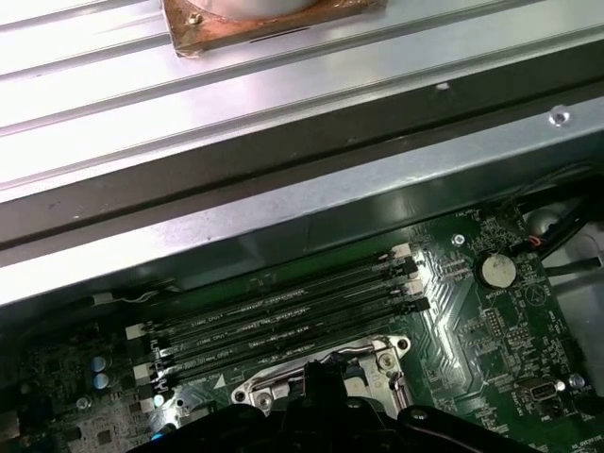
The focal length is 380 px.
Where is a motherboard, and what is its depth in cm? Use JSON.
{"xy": [439, 313], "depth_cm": 21.5}
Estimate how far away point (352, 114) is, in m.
0.073
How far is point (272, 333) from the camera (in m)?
0.210
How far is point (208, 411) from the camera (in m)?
0.199
